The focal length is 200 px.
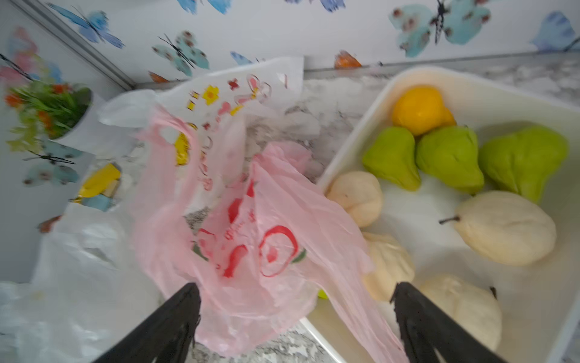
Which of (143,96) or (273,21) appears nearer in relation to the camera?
(273,21)

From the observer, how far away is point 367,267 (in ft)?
0.65

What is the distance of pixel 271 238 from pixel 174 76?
591 millimetres

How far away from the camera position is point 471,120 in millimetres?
290

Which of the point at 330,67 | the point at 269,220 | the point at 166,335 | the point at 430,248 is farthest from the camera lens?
the point at 330,67

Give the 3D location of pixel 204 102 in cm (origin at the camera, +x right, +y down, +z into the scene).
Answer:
(-17.8, -14.7, 41.3)

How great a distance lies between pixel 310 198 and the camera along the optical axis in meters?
0.22

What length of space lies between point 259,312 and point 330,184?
16.3 cm

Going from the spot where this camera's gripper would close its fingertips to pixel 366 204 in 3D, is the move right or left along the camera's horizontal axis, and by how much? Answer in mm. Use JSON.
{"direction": "right", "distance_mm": 92}

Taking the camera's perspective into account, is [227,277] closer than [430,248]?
Yes

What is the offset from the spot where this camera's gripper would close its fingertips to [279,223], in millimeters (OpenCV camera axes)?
(-13, -8, 120)

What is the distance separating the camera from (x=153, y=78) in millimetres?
608

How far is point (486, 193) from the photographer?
0.23m

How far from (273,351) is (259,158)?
0.813 feet

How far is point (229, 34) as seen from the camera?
16.95 inches

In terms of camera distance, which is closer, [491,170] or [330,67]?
[491,170]

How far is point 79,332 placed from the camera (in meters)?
0.25

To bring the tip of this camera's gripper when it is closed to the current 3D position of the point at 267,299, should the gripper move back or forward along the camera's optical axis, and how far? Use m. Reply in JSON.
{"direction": "forward", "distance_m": 0.107}

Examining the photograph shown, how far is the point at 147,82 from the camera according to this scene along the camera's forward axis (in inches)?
24.72

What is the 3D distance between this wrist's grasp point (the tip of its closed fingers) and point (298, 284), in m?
0.11

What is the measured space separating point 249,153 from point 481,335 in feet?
1.27

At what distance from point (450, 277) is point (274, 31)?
46.4 cm

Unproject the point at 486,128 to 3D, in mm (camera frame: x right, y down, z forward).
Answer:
(273, -68, 284)

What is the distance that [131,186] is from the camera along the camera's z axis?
1.537 ft

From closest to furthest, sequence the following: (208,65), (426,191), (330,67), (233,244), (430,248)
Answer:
1. (233,244)
2. (430,248)
3. (426,191)
4. (330,67)
5. (208,65)

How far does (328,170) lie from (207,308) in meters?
0.20

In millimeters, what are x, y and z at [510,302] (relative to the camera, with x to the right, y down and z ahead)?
(248, 129, 229)
